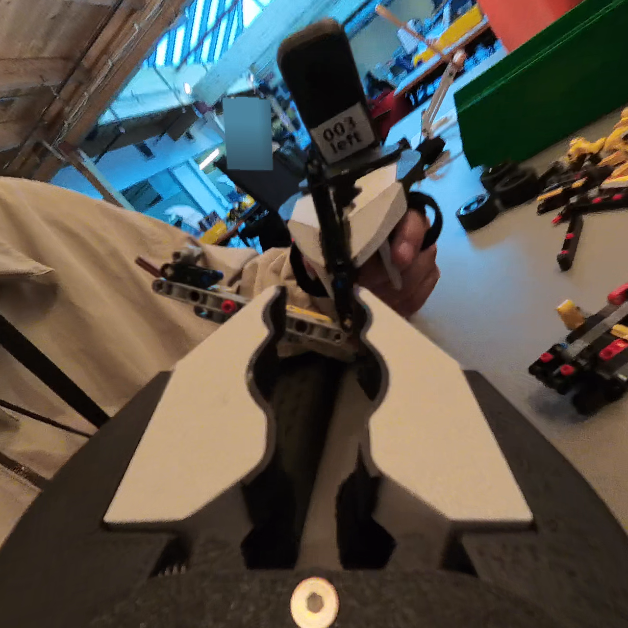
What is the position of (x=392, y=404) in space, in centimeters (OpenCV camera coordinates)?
(1.7, 2.0, 8.3)

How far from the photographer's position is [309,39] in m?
0.245

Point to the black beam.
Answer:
(330,228)

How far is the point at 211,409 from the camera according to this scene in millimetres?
84

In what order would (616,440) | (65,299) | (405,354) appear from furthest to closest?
1. (65,299)
2. (616,440)
3. (405,354)

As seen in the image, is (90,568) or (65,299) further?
(65,299)

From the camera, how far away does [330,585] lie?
0.050 metres

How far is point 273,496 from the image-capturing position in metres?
0.270

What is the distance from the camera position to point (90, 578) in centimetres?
5.5

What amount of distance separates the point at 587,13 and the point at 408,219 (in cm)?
60.3

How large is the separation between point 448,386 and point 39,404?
1.137 ft

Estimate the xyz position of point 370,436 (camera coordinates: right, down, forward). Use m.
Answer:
(0.011, 0.024, 0.076)

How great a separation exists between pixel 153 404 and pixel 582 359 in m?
0.212

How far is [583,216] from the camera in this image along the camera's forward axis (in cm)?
34.3

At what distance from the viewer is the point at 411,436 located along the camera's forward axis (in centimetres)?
7.6

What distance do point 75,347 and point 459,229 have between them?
0.435 meters

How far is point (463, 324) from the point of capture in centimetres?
32.9

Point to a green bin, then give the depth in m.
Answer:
[605,65], 0.449 m

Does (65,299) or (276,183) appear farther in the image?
(276,183)

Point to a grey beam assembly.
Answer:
[310,328]
